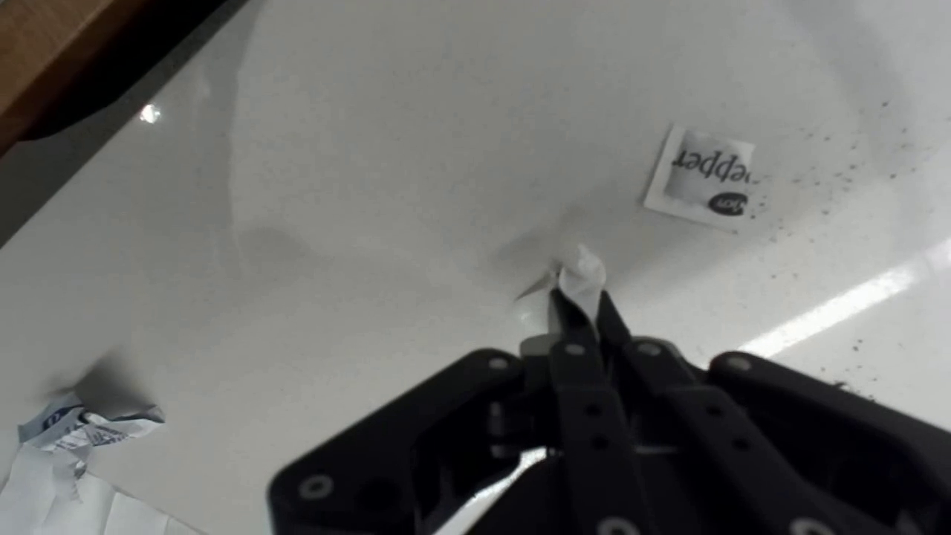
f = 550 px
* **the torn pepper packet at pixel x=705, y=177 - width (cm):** 3.0
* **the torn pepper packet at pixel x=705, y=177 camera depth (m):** 0.163
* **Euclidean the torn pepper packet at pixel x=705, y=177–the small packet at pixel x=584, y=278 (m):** 0.047
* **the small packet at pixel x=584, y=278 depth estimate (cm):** 17.4
